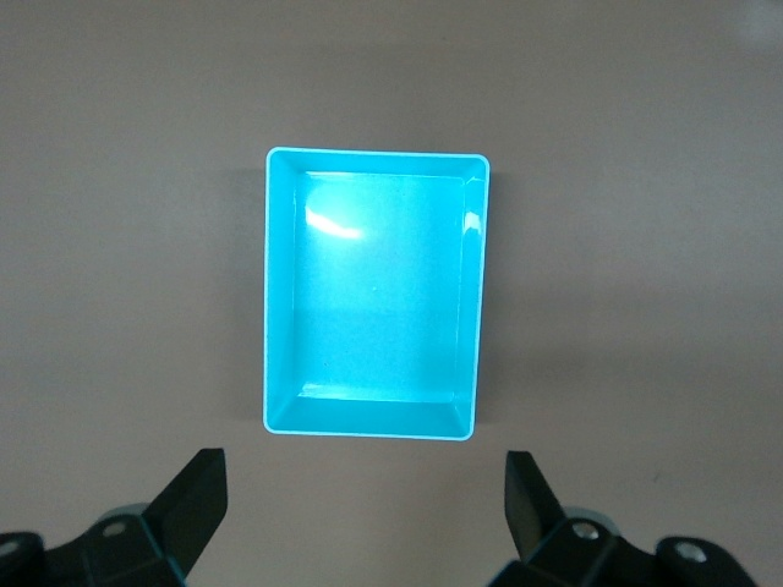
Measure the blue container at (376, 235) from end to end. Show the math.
Actual size ≈ 32.4 cm
Edges: (368, 435), (378, 151)
Size in pixels = √((378 - 368)² + (435 - 151)²) = 284 px
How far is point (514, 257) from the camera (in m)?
0.619
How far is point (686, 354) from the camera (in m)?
0.633
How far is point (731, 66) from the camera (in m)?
0.595
